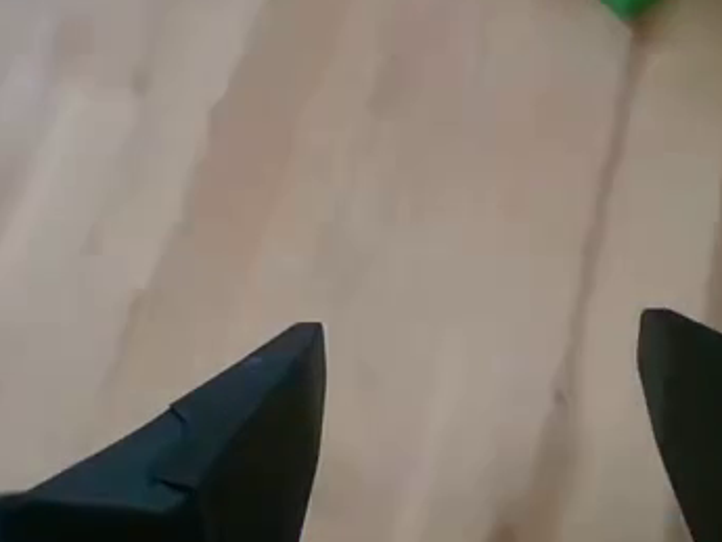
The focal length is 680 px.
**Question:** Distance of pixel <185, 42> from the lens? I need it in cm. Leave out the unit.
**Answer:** 35.4

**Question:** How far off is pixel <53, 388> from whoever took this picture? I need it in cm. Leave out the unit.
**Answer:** 31.5

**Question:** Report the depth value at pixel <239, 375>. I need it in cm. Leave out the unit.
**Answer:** 8.6

